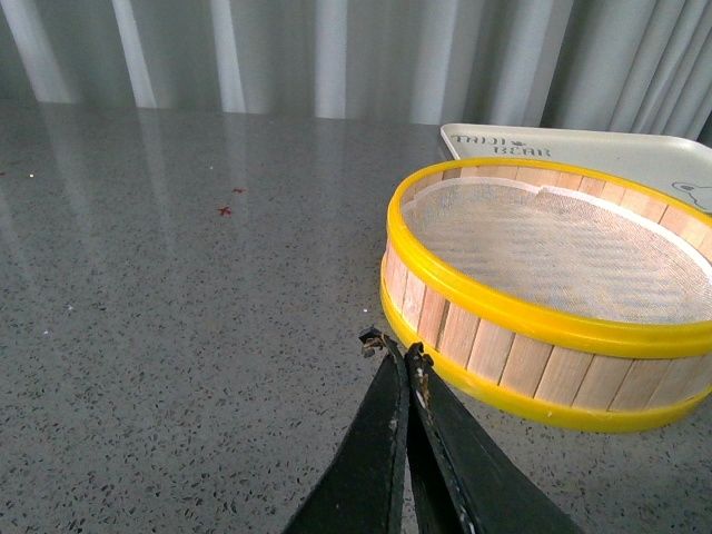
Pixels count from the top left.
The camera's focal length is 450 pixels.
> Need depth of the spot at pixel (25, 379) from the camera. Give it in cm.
about 23.4cm
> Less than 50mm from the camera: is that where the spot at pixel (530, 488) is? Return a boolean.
false
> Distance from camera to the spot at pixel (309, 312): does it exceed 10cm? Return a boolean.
true
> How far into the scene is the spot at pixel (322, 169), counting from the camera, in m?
about 0.510m
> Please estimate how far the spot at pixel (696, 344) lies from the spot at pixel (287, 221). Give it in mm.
about 304mm
